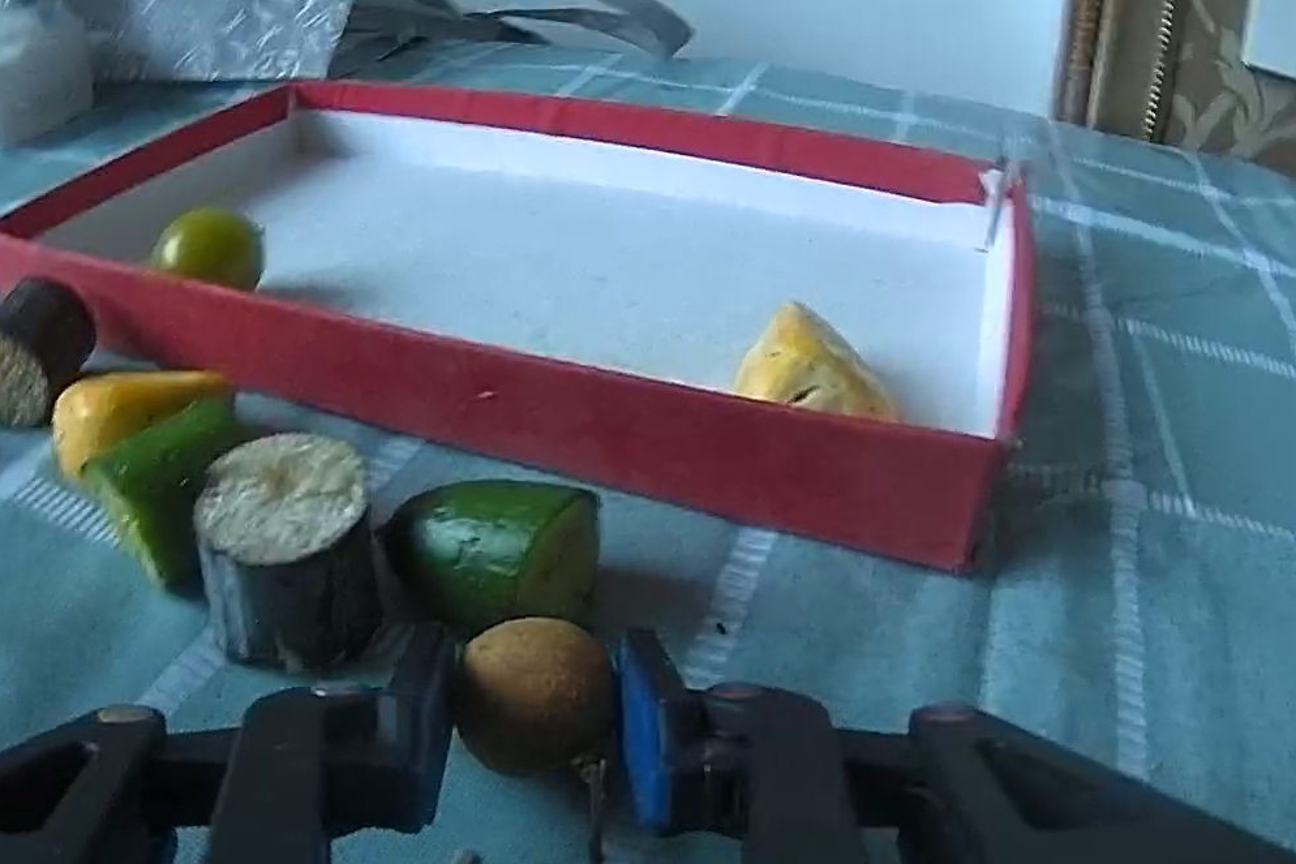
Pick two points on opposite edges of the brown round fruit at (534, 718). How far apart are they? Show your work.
True span ≈ 2.1 cm
Opposite edges: (534, 618), (534, 773)
Span in pixels = 773 − 618 = 155 px
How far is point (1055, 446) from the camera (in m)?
0.236
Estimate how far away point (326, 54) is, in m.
0.513
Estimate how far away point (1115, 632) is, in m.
0.180
